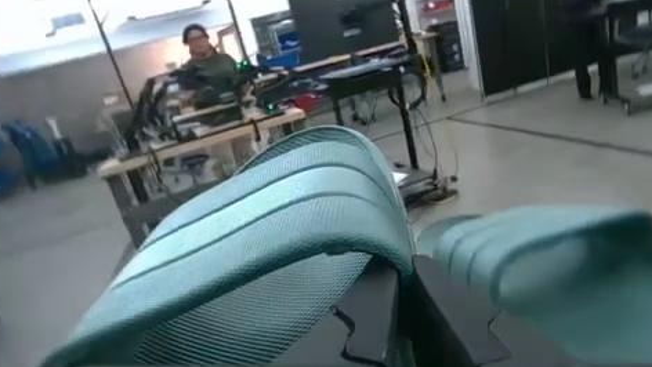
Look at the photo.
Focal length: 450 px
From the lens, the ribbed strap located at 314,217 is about 103 mm away.
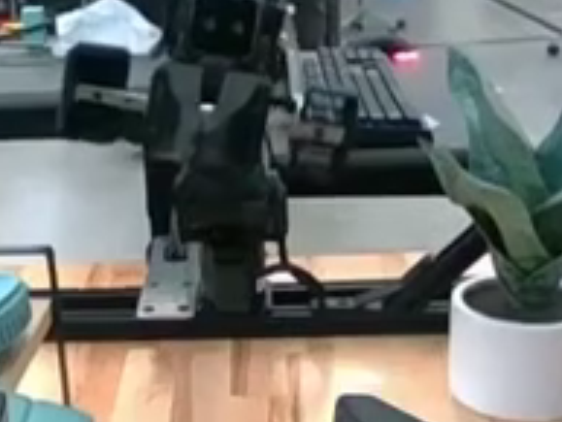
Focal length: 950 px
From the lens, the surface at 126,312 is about 790 mm away.
